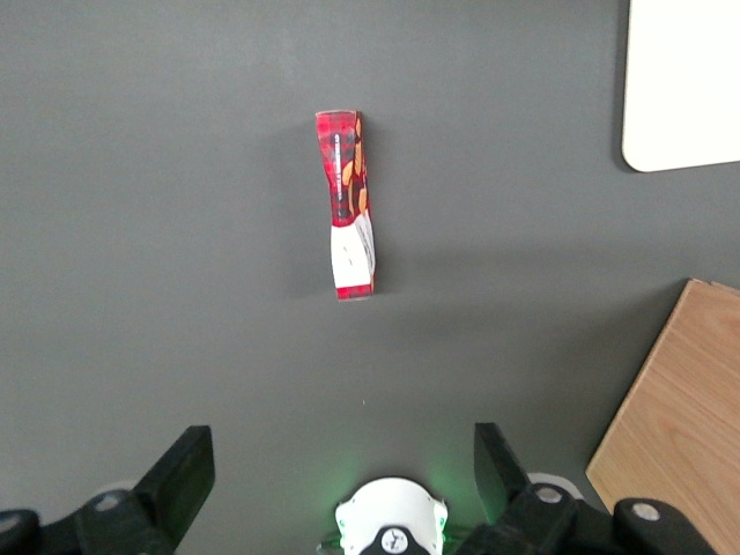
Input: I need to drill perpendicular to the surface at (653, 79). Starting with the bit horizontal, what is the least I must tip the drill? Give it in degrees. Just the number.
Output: 89
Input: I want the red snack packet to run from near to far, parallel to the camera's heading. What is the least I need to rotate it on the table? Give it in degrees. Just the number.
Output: 5
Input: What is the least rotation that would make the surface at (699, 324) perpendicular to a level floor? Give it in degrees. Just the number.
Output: 2
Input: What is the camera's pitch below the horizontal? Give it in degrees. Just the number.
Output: 72
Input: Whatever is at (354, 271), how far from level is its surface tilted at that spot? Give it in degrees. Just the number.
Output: 2
